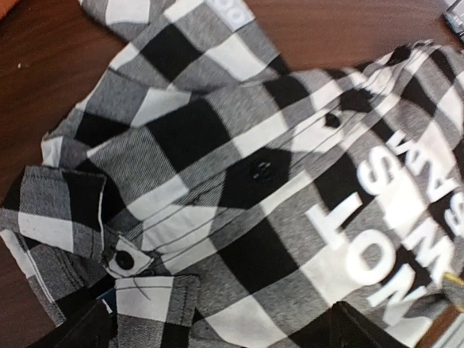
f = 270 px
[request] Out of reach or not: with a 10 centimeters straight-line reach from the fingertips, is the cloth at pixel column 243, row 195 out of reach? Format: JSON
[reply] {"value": false}
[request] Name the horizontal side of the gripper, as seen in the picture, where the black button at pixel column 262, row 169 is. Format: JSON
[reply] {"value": "right"}
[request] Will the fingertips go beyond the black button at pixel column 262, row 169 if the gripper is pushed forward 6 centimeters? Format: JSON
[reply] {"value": false}
